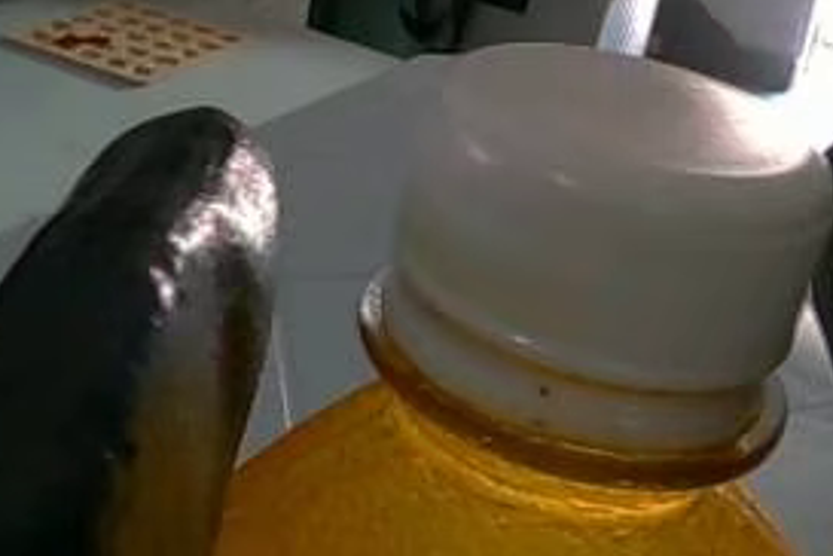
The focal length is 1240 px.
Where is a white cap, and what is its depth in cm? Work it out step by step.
Pixel: (614, 221)
Opposite edges: (404, 200), (801, 301)
Size in the image = √((801 - 404)² + (301 - 200)²) = 410 px
True size ≈ 2.7 cm
Depth = focal length · true size / size in the image = 1240 · 2.7 / 410 = 8.2 cm
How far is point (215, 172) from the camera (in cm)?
8.8
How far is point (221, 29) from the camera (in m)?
1.51
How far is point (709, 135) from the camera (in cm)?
8.5
